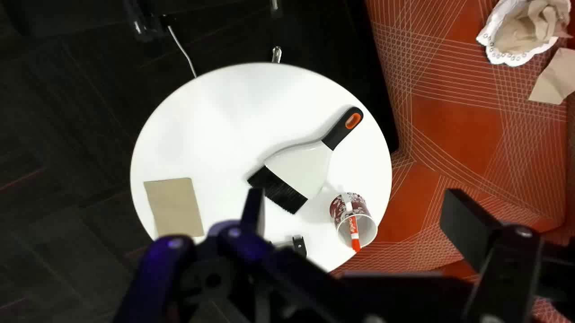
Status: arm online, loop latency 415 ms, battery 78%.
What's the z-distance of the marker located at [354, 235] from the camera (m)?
roughly 0.685 m
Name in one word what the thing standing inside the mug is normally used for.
Writing
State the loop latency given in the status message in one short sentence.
The loop latency is 415 ms.
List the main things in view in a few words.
White round table, scraper, mug, marker, beige square, patterned rug
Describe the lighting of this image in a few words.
Bright tabletop, dark surroundings
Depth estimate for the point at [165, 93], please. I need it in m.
roughly 1.365 m
